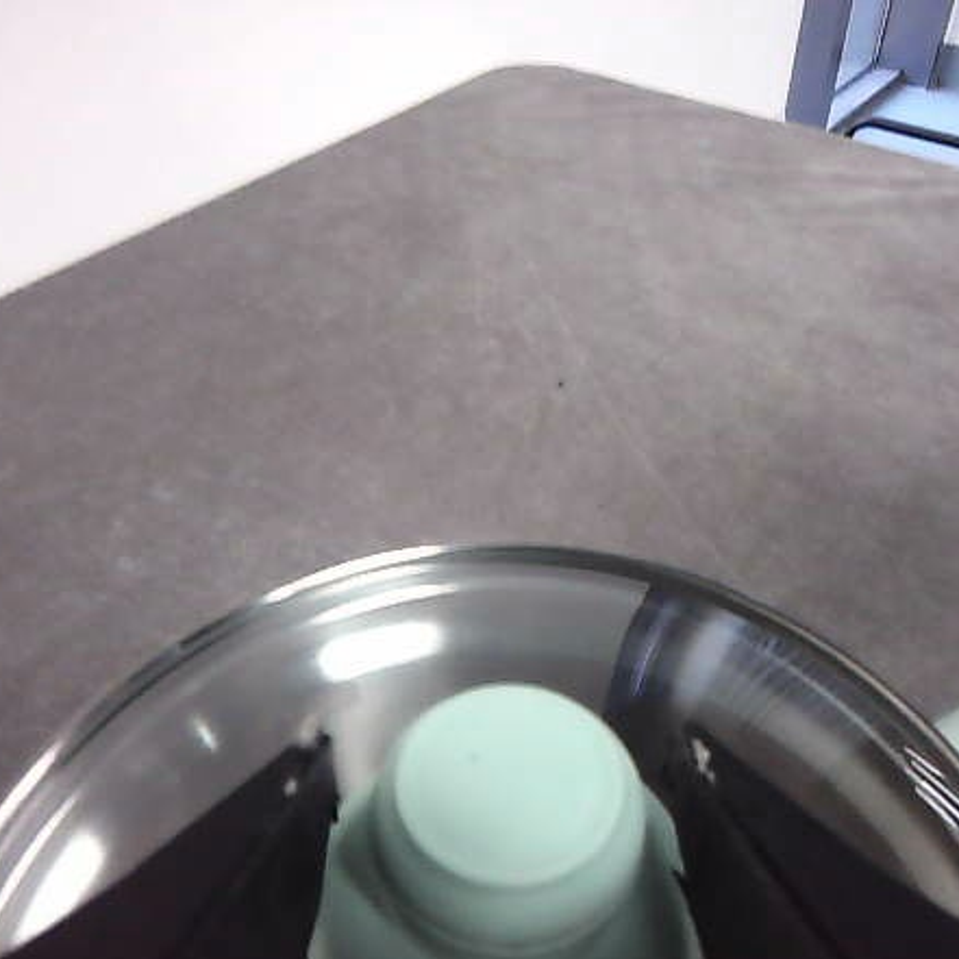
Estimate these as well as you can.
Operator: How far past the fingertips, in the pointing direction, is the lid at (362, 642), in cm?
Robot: 6.7 cm more.
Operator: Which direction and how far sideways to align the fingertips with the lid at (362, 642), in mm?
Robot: Roughly 29 mm to the left for the lid at (362, 642).
